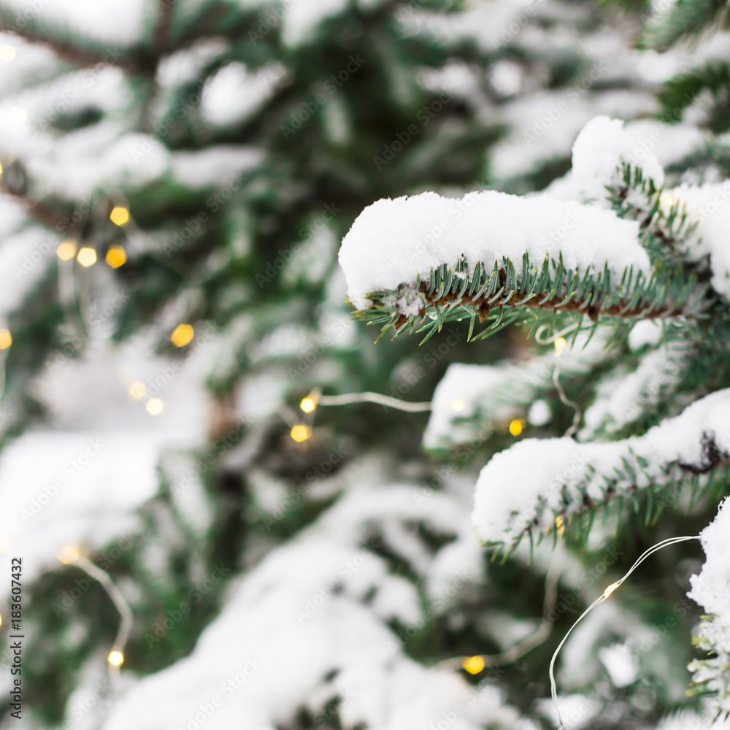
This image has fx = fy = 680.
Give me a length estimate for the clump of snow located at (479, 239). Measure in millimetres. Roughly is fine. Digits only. 129
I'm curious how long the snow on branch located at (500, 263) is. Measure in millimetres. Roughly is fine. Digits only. 156
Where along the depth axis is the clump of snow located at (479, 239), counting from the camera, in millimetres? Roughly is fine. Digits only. 296
